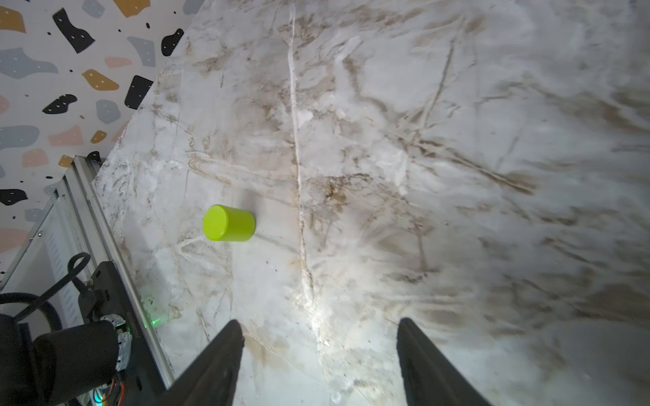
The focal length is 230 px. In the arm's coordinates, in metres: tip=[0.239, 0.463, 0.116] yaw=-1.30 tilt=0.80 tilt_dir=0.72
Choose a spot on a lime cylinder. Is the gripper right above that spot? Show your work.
Lime cylinder: at (229, 223)
Where the gripper would land: (366, 297)
Error right in the image ≈ -0.108 m
Error up in the image ≈ 0.056 m
Image right, in the arm's axes = (cos(yaw), sin(yaw)) = (cos(-1.30), sin(-1.30)) = (0.267, -0.964)
Image up, in the arm's axes = (-sin(yaw), cos(yaw)) = (0.964, 0.267)
Move = error right × image right + error up × image up = -0.108 × (0.267, -0.964) + 0.056 × (0.964, 0.267) = (0.025, 0.119) m
New position = tip + move = (0.239, 0.463) + (0.025, 0.119) = (0.264, 0.582) m
Distance to move = √(0.025² + 0.119²) = 0.122 m
Lined up (within 0.02 m)? 0.122 ≥ 0.02, so no
